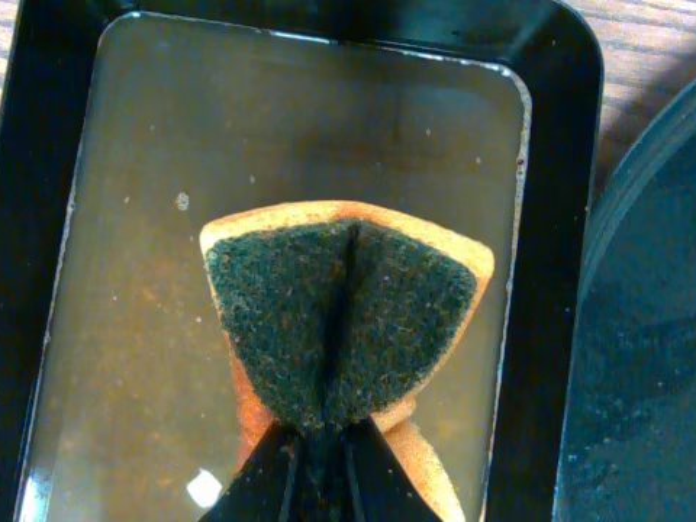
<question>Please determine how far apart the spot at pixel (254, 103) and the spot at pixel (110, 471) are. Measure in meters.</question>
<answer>0.148</answer>
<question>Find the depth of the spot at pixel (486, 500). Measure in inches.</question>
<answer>6.9</answer>
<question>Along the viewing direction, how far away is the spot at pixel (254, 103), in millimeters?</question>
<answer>178</answer>
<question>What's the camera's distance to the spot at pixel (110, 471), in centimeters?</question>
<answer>16.8</answer>
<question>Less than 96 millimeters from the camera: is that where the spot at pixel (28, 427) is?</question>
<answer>No</answer>
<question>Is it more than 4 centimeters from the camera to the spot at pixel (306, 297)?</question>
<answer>Yes</answer>
